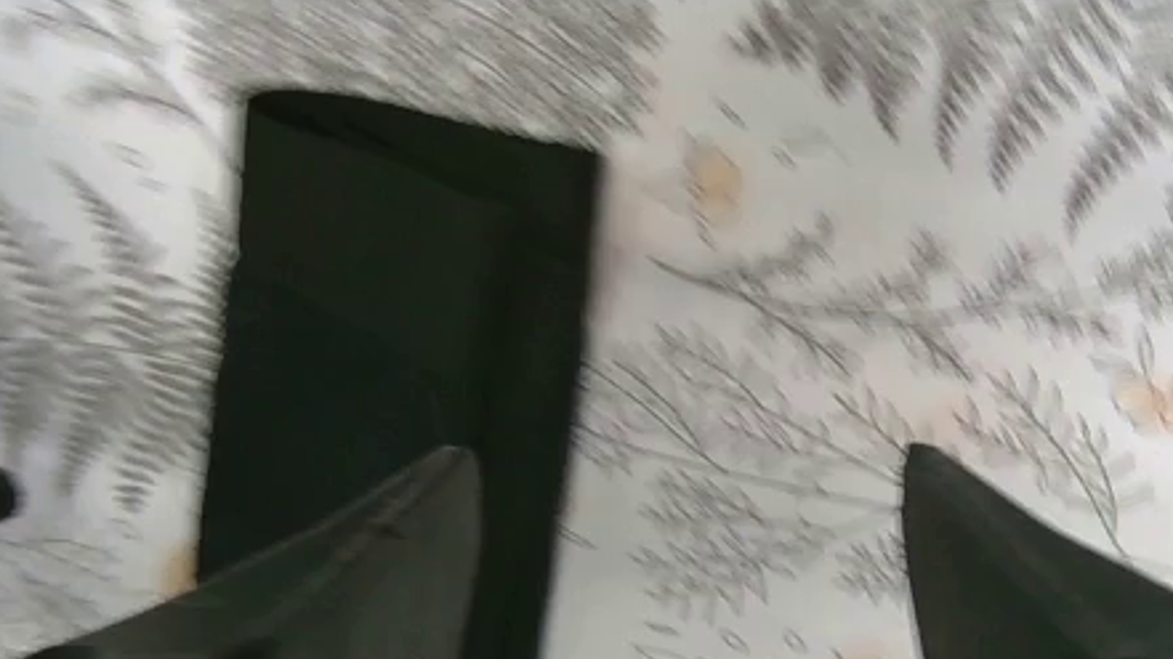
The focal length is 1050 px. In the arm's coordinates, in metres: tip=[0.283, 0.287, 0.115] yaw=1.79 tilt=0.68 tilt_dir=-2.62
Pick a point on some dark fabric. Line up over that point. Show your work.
Dark fabric: at (410, 280)
Going straight down, the gripper lands at: (792, 329)
Offset right in the picture ≈ -0.091 m
Offset up in the picture ≈ 0.009 m
Picture right, in the arm's axes = (cos(yaw), sin(yaw)) = (cos(1.79), sin(1.79)) = (-0.217, 0.976)
Picture up, in the arm's axes = (-sin(yaw), cos(yaw)) = (-0.976, -0.217)
Move = offset right * picture right + offset up * picture up = -0.091 * (-0.217, 0.976) + 0.009 * (-0.976, -0.217) = (0.011, -0.091) m
Goal = tip + move = (0.283, 0.287) + (0.011, -0.091) = (0.294, 0.196) m
Length of the move = sqrt(0.011^2 + (-0.091)^2) = 0.092 m
Already lined up (within 0.02 m)? 0.092 >= 0.02, so no
